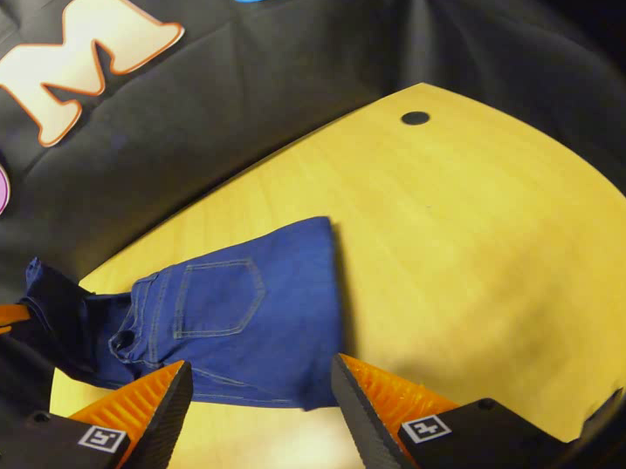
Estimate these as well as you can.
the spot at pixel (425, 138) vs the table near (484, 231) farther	the spot at pixel (425, 138)
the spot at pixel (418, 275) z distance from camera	26.4 centimetres
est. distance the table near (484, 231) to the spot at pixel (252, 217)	32.7 centimetres
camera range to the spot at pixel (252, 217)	42.6 centimetres
